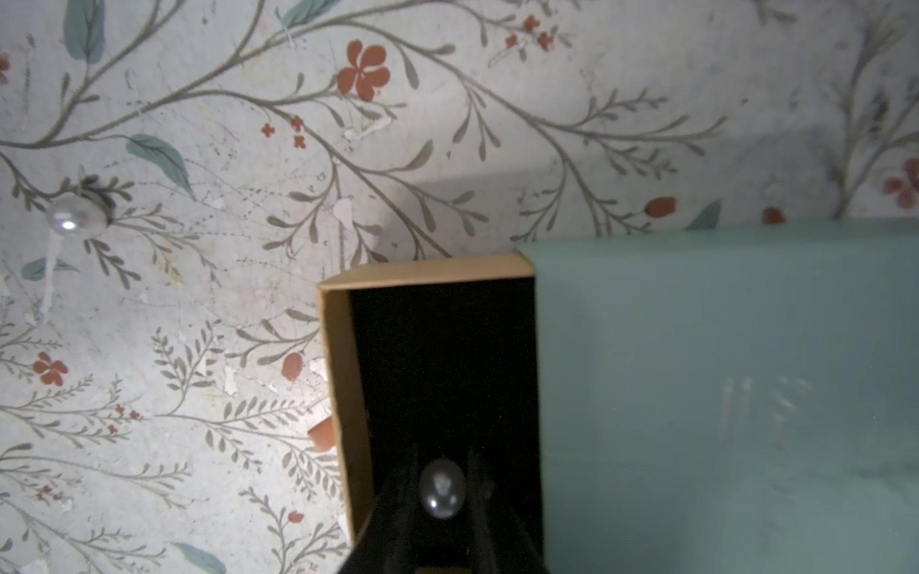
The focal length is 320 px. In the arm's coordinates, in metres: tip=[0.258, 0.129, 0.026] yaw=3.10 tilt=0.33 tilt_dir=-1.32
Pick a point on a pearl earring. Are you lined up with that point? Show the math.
Pearl earring: at (440, 489)
Going straight down, the gripper lands at: (447, 465)
Offset right in the image ≈ -0.001 m
Offset up in the image ≈ 0.001 m
Image right, in the arm's axes = (cos(yaw), sin(yaw)) = (cos(3.10), sin(3.10)) = (-0.999, 0.042)
Image up, in the arm's axes = (-sin(yaw), cos(yaw)) = (-0.042, -0.999)
Move = offset right × image right + offset up × image up = -0.001 × (-0.999, 0.042) + 0.001 × (-0.042, -0.999) = (0.001, -0.001) m
Target = tip + move = (0.258, 0.129) + (0.001, -0.001) = (0.259, 0.128) m
Distance to move = √(0.001² + (-0.001)²) = 0.001 m
Lined up (within 0.02 m)? 0.001 < 0.02, so yes
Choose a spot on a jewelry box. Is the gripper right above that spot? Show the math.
Jewelry box: at (721, 371)
Going straight down, the gripper lands at: (447, 465)
Offset right in the image ≈ 0.057 m
Offset up in the image ≈ 0.037 m
Image right, in the arm's axes = (cos(yaw), sin(yaw)) = (cos(3.10), sin(3.10)) = (-0.999, 0.042)
Image up, in the arm's axes = (-sin(yaw), cos(yaw)) = (-0.042, -0.999)
Move = offset right × image right + offset up × image up = 0.057 × (-0.999, 0.042) + 0.037 × (-0.042, -0.999) = (-0.058, -0.035) m
Target = tip + move = (0.258, 0.129) + (-0.058, -0.035) = (0.200, 0.094) m
Distance to move = √((-0.058)² + (-0.035)²) = 0.068 m
Lined up (within 0.02 m)? 0.068 ≥ 0.02, so no
